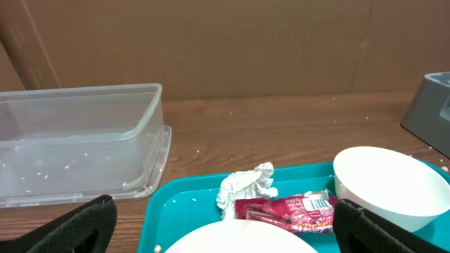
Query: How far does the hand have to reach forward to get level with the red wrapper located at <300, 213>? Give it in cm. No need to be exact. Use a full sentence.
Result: Ignoring sideways offset, the red wrapper located at <300, 213> is ahead of the fingertips along the gripper's axis by 13 cm.
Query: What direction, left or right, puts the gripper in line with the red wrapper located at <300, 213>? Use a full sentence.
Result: To bring the tool in line with the red wrapper located at <300, 213>, nudge it right.
